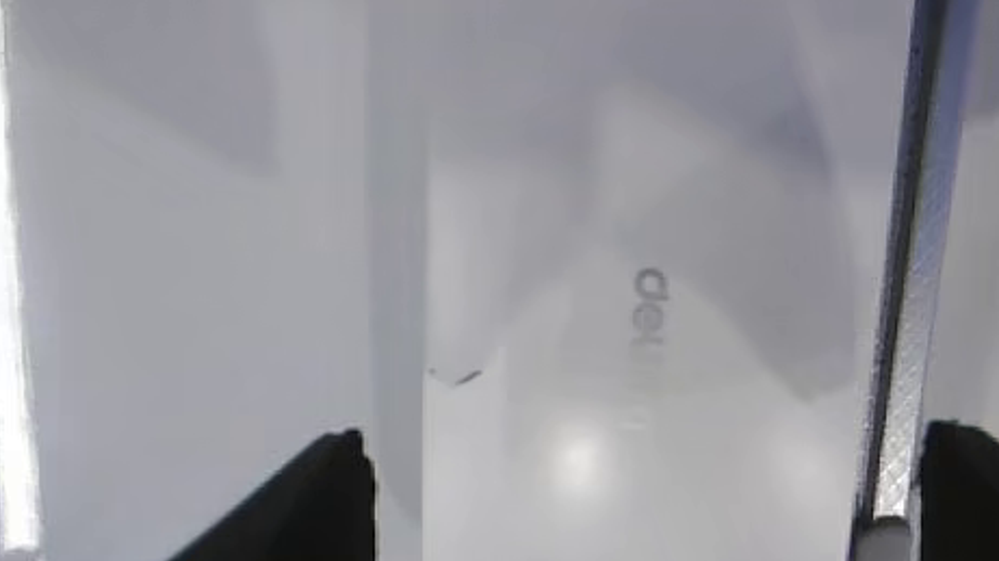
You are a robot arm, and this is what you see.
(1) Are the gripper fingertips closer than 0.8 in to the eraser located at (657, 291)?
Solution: no
